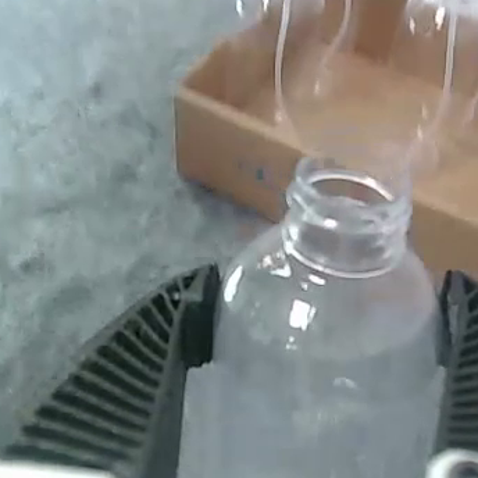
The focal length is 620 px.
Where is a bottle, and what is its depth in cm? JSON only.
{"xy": [327, 361], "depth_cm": 11.2}
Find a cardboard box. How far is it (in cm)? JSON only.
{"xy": [228, 156], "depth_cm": 28.5}
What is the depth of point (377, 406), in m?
0.117
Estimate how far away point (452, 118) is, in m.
0.366
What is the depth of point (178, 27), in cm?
41.4
